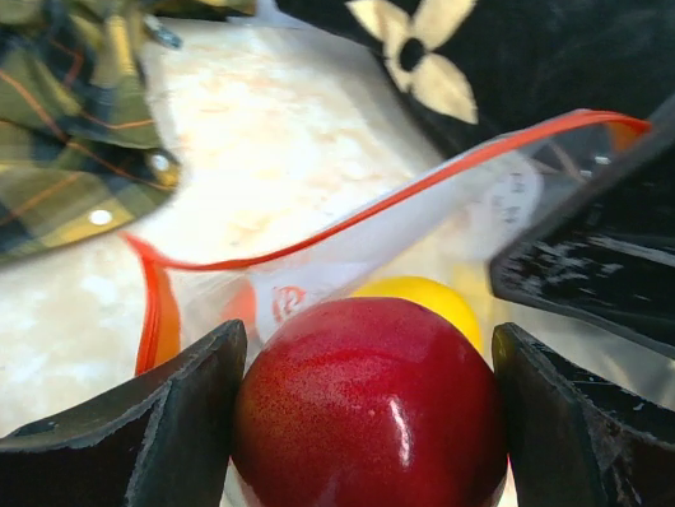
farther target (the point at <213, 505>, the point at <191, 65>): The point at <191, 65>
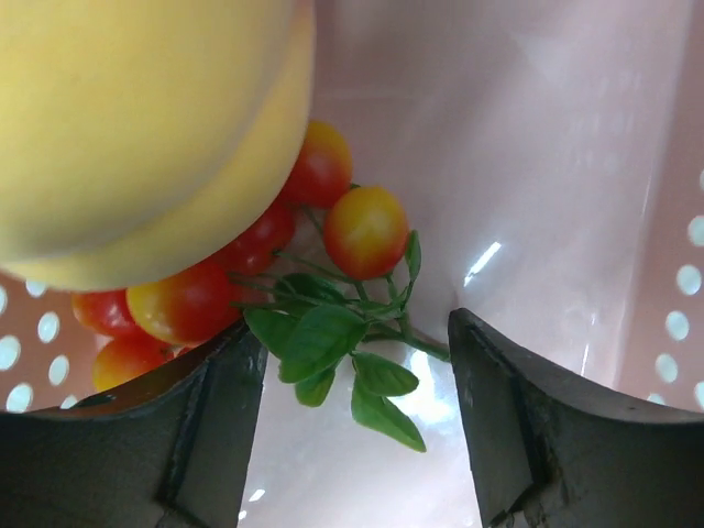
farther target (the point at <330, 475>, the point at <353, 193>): The point at <330, 475>
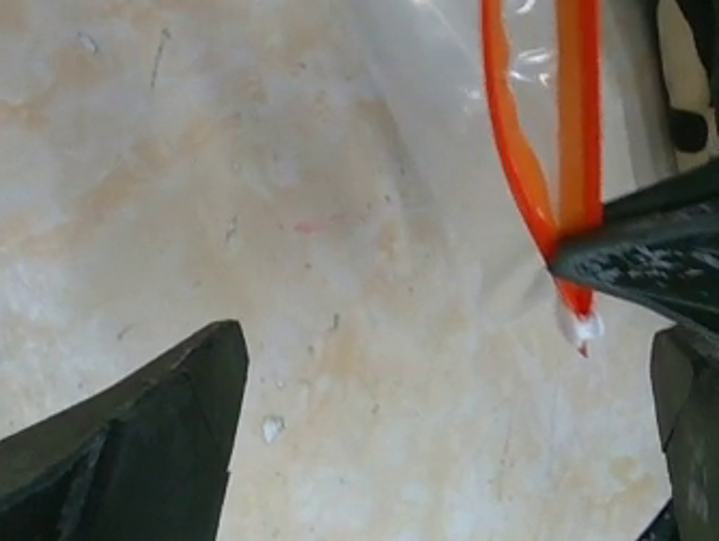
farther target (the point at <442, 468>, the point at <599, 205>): The point at <442, 468>
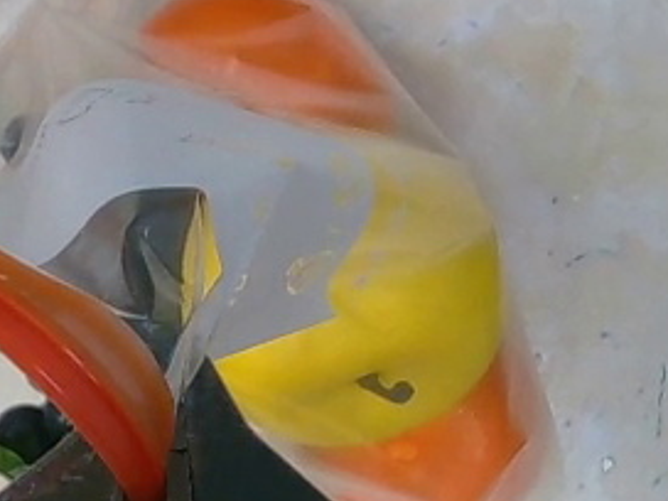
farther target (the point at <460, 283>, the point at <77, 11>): The point at <77, 11>
